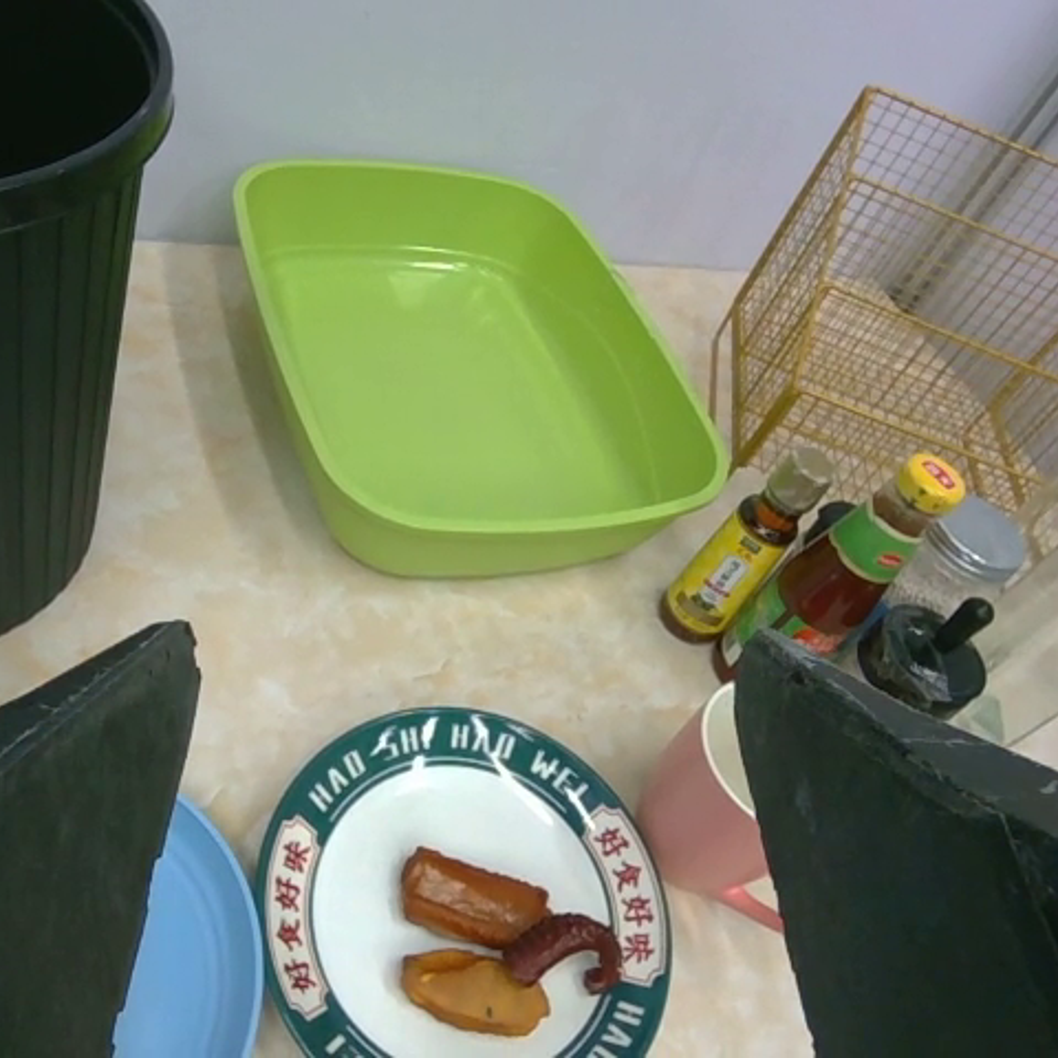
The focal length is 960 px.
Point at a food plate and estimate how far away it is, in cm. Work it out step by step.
Position in the image: (450, 781)
Edge pixels: (254, 882), (657, 882)
Size in the image = 657 - 254 = 403 px
True size ~ 19.8 cm
Distance from the camera = focal length * true size / size in the image = 960 * 19.8 / 403 = 47.2 cm
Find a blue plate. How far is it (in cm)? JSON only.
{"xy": [190, 1003], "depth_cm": 38.9}
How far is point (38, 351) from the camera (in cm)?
35.1
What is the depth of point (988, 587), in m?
0.51
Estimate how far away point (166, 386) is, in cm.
62.4
